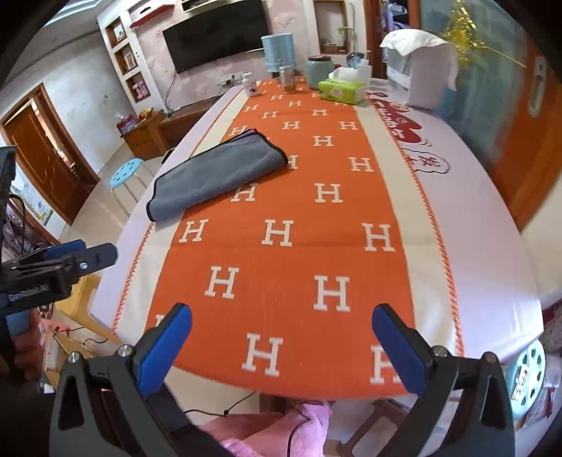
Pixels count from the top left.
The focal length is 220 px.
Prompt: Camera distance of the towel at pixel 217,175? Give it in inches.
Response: 16.0 in

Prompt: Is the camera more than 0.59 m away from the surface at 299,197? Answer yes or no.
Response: no

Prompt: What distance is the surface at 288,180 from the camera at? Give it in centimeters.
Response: 38.4 cm

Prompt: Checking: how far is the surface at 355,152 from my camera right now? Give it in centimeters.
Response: 40.9 cm

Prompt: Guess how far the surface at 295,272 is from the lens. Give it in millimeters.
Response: 282 mm

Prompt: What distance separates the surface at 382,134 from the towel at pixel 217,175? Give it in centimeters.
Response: 40.2 cm

